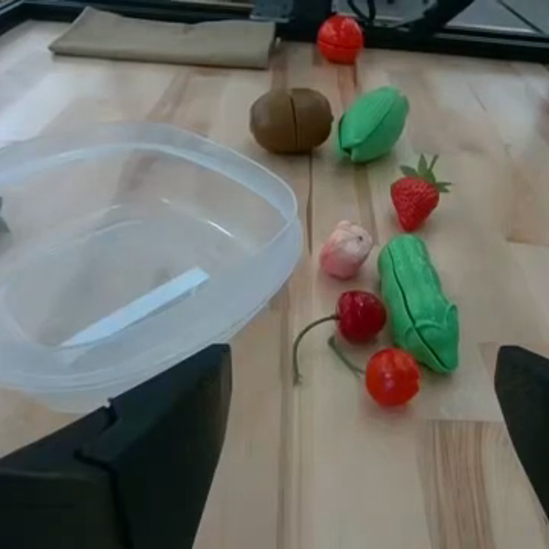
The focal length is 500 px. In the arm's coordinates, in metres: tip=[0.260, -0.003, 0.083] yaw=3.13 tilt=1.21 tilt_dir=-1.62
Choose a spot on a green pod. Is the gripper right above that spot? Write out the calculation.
Green pod: pixel (424, 319)
Going straight down, the gripper lands at: (328, 535)
Gap right in the picture: about 0.043 m
Gap up in the picture: about 0.088 m
Picture right, in the arm's axes = (cos(yaw), sin(yaw)) = (cos(3.13), sin(3.13)) = (-1.000, 0.012)
Picture up, in the arm's axes = (-sin(yaw), cos(yaw)) = (-0.012, -1.000)
Move = gap right * picture right + gap up * picture up = 0.043 * (-1.000, 0.012) + 0.088 * (-0.012, -1.000) = (-0.044, -0.087) m
Goal = tip + move = (0.260, -0.003) + (-0.044, -0.087) = (0.216, -0.090) m
Length of the move = sqrt((-0.044)^2 + (-0.087)^2) = 0.097 m
Lined up (within 0.02 m)? 0.097 >= 0.02, so no
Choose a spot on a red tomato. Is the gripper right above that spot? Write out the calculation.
Red tomato: pixel (389, 372)
Going straight down, the gripper lands at: (328, 535)
Gap right in the picture: about 0.025 m
Gap up in the picture: about 0.060 m
Picture right, in the arm's axes = (cos(yaw), sin(yaw)) = (cos(3.13), sin(3.13)) = (-1.000, 0.012)
Picture up, in the arm's axes = (-sin(yaw), cos(yaw)) = (-0.012, -1.000)
Move = gap right * picture right + gap up * picture up = 0.025 * (-1.000, 0.012) + 0.060 * (-0.012, -1.000) = (-0.026, -0.060) m
Goal = tip + move = (0.260, -0.003) + (-0.026, -0.060) = (0.234, -0.063) m
Length of the move = sqrt((-0.026)^2 + (-0.060)^2) = 0.065 m
Lined up (within 0.02 m)? 0.065 >= 0.02, so no
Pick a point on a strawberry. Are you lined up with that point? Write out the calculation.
Strawberry: pixel (417, 189)
Going straight down, the gripper lands at: (328, 535)
Gap right in the picture: about 0.055 m
Gap up in the picture: about 0.196 m
Picture right, in the arm's axes = (cos(yaw), sin(yaw)) = (cos(3.13), sin(3.13)) = (-1.000, 0.012)
Picture up, in the arm's axes = (-sin(yaw), cos(yaw)) = (-0.012, -1.000)
Move = gap right * picture right + gap up * picture up = 0.055 * (-1.000, 0.012) + 0.196 * (-0.012, -1.000) = (-0.057, -0.195) m
Goal = tip + move = (0.260, -0.003) + (-0.057, -0.195) = (0.203, -0.198) m
Length of the move = sqrt((-0.057)^2 + (-0.195)^2) = 0.203 m
Lined up (within 0.02 m)? 0.203 >= 0.02, so no
